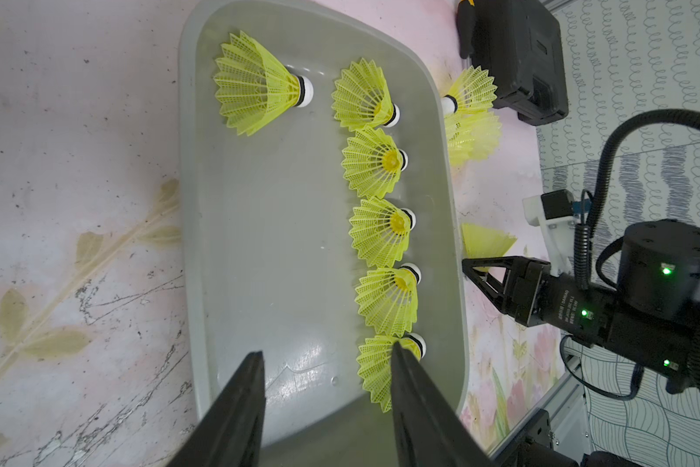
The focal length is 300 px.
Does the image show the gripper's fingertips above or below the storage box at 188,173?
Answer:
Below
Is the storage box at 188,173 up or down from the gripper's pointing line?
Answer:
up
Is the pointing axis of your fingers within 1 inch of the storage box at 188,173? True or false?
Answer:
False
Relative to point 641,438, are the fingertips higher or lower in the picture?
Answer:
Higher
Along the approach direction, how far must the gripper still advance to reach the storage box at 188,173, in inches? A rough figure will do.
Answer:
3
